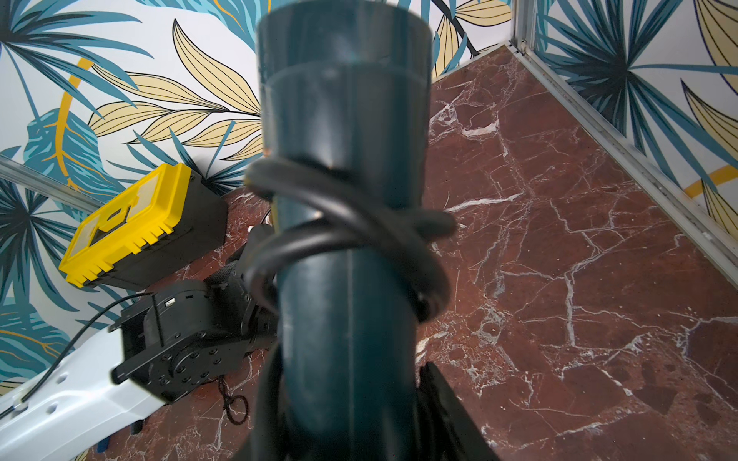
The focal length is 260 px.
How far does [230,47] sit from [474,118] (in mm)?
517

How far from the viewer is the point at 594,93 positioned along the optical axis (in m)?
0.458

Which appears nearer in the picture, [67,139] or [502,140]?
[502,140]

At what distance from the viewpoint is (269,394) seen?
7.3 centimetres

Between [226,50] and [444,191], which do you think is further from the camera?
[226,50]

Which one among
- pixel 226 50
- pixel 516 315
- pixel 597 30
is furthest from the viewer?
pixel 226 50

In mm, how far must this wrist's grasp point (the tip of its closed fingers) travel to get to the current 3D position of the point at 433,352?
310

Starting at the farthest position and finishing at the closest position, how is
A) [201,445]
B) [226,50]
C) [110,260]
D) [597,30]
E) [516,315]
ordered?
1. [110,260]
2. [226,50]
3. [201,445]
4. [597,30]
5. [516,315]

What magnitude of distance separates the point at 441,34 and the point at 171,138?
69.4 cm

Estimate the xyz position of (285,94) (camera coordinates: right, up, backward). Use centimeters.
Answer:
(-1.8, 2.9, -6.0)

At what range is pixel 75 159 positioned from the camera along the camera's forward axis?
661 mm

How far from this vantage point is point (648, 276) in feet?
1.001

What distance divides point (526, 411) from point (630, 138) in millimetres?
427

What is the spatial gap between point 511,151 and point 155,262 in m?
0.837

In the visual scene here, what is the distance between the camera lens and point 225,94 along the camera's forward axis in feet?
1.970

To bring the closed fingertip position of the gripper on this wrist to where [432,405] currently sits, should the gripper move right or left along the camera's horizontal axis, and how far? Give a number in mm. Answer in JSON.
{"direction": "right", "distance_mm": 20}

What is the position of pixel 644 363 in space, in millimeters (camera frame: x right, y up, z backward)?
(301, -137, -276)

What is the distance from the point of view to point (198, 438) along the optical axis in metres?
0.464

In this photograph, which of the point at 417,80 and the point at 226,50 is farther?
the point at 226,50

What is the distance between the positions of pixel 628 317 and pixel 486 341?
0.156 metres

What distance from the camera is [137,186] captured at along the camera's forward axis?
0.627m

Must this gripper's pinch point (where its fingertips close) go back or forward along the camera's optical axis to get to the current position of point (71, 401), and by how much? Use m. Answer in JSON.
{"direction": "forward", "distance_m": 0.084}

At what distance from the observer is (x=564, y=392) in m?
0.292

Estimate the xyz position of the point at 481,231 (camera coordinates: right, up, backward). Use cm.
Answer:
(18.9, -0.6, -41.1)

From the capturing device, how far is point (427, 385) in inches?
3.22

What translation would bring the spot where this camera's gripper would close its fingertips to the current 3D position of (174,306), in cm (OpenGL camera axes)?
(-16.2, -1.3, -12.7)

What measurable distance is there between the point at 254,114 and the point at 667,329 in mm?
792
